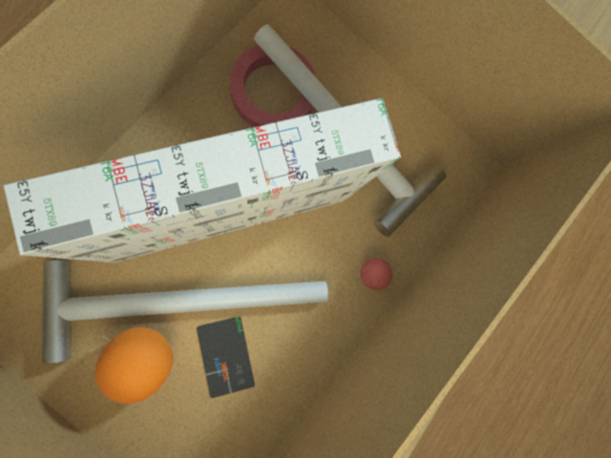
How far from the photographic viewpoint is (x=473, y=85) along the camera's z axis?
0.483m

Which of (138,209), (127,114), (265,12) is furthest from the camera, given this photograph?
(265,12)

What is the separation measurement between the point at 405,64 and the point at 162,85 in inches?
12.15

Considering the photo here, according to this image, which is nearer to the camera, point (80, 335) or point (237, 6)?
point (80, 335)

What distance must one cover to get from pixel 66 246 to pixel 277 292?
0.781ft

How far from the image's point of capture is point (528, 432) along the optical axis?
4.548ft

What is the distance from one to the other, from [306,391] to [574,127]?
420 millimetres

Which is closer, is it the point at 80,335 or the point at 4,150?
the point at 4,150

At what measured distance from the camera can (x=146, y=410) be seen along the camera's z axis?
472 mm

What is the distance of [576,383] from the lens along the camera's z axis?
1428 millimetres

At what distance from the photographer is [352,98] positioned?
54.7 centimetres

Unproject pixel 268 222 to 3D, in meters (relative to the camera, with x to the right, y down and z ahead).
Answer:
(-0.046, -0.008, 0.514)

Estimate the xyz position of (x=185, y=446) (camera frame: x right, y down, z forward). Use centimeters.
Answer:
(-13.9, 25.1, 47.4)

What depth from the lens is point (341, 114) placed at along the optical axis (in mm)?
325

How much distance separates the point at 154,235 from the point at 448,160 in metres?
0.393

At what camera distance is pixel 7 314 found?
1.522 ft

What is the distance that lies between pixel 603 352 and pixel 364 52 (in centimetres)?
149.2

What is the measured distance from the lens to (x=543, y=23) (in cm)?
36.5

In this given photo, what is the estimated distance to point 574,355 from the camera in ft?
4.719

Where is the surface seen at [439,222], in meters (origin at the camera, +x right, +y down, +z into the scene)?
(0.178, -0.008, 0.545)

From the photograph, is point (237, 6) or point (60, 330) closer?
point (60, 330)

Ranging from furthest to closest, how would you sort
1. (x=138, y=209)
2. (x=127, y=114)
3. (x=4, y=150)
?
(x=127, y=114) > (x=4, y=150) > (x=138, y=209)

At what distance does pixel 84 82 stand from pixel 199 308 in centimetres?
25.8
